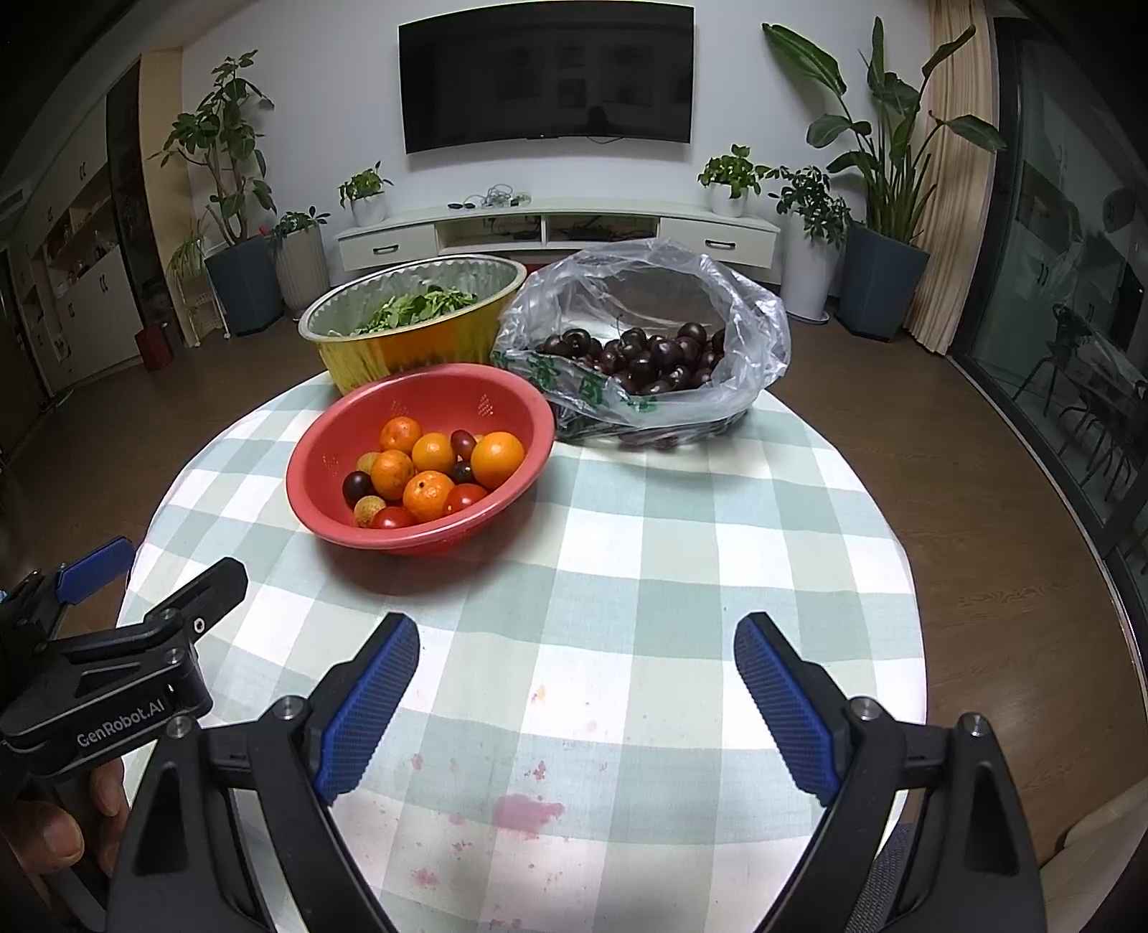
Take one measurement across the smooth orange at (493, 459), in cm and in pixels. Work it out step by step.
True span ≈ 3.9 cm
Opposite edges: (475, 478), (515, 437)
Span in pixels = √((515 − 475)² + (478 − 437)²) = 57 px
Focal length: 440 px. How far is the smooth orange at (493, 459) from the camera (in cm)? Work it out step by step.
Depth = focal length × true span / span in pixels = 440 × 3.9 / 57 = 30.1 cm
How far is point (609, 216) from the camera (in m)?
1.725
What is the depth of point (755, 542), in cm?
29.5
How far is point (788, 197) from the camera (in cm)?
142.8
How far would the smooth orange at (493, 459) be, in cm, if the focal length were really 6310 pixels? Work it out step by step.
Depth = focal length × true span / span in pixels = 6310 × 3.9 / 57 = 431.7 cm
